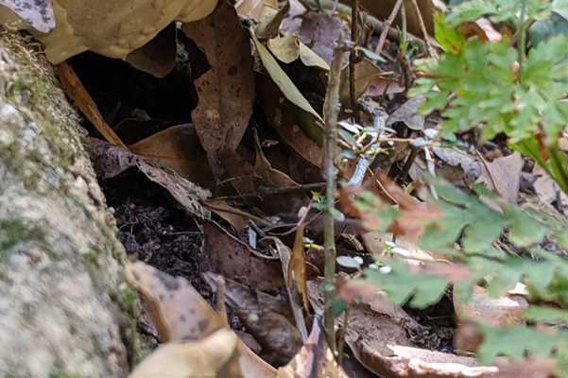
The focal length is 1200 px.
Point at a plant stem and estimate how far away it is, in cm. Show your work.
Pixel: (331, 186)
Endpoints: (331, 348), (336, 44)
Apparent span = sqrt((336 - 331)^2 + (348 - 44)^2) = 304 px
True span ≈ 10.9 cm
Depth = focal length * true span / apparent span = 1200 * 10.9 / 304 = 43.0 cm
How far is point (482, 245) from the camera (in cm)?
38.8
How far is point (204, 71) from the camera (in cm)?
59.0
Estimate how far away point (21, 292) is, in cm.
37.1
